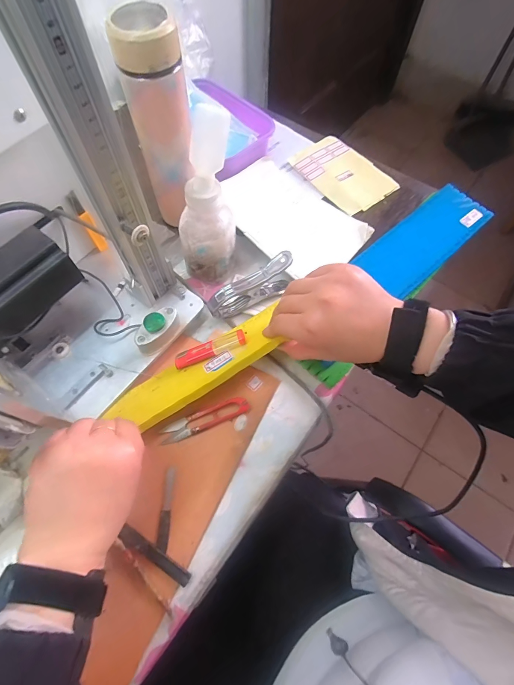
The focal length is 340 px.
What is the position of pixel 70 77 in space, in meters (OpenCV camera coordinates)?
(-0.114, -0.161, 0.209)

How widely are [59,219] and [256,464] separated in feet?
1.154

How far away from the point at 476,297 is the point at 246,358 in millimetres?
1263

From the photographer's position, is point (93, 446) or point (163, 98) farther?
point (163, 98)

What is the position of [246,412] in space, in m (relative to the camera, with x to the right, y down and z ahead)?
(-0.012, 0.080, 0.382)

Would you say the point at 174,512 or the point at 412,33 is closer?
the point at 174,512

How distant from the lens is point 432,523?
0.415 metres

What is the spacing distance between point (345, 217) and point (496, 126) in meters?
1.378

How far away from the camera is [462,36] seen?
4.360 feet

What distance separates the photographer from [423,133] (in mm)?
1663

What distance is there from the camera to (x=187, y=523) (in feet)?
1.089

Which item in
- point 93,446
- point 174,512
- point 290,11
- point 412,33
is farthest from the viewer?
point 412,33

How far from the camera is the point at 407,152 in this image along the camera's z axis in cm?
174.9

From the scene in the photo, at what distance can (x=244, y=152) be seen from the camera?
19.60 inches

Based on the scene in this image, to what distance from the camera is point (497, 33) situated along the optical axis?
1273 millimetres

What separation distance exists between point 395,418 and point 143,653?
95.0cm

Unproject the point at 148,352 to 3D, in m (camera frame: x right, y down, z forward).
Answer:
(-0.129, 0.013, 0.396)

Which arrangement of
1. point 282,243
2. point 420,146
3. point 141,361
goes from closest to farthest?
point 141,361 < point 282,243 < point 420,146

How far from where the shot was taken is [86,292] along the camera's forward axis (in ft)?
1.409

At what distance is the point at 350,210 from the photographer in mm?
518

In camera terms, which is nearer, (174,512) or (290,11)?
(174,512)

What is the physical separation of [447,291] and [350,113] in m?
0.923

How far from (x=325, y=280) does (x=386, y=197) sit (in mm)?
305
